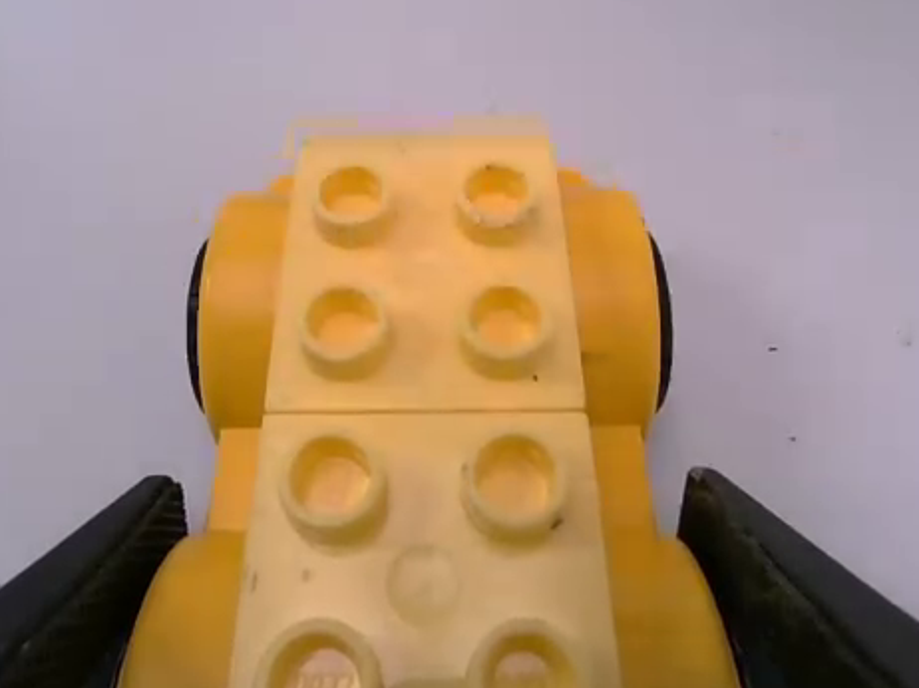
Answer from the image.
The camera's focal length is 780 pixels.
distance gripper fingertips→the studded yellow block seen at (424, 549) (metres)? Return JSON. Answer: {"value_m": 0.024}
